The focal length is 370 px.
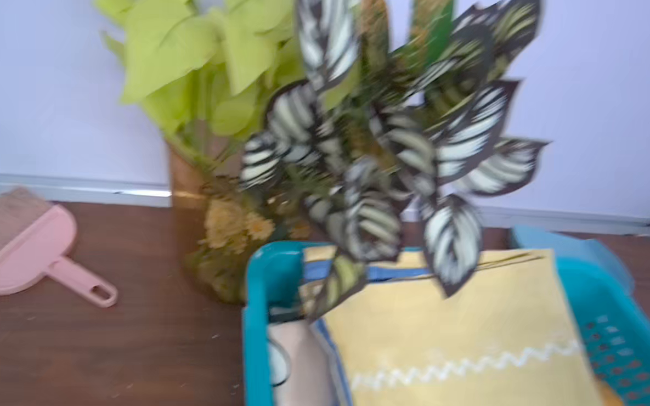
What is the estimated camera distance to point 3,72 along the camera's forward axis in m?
0.329

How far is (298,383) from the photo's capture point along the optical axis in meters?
0.263

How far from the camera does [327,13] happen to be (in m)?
0.176

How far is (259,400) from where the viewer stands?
22.3 centimetres

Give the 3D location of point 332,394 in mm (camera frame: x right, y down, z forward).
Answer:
(4, 134, 271)

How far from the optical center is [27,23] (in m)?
0.309

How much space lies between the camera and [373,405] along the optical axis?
9.82 inches

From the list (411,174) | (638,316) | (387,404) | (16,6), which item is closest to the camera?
(411,174)

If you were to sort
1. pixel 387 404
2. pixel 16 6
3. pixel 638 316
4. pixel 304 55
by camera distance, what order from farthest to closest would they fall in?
1. pixel 638 316
2. pixel 16 6
3. pixel 387 404
4. pixel 304 55

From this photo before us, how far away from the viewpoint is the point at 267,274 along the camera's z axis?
0.299m

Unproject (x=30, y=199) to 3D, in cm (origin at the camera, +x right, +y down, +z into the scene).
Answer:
(-34.6, -0.7, 37.4)

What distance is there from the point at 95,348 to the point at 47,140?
243 millimetres

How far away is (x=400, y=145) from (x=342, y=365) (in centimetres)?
14.3

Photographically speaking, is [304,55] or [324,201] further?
[324,201]

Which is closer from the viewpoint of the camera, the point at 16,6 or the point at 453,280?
the point at 453,280

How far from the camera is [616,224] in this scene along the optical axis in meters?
0.695

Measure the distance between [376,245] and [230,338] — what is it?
8.40 inches

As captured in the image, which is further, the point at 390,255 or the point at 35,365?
the point at 35,365

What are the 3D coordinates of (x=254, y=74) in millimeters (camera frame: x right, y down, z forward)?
(-41, -66, 210)

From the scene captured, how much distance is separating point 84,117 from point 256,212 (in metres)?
0.245

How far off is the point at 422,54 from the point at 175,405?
309 millimetres

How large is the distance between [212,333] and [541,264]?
0.300 meters

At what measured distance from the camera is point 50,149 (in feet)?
1.286
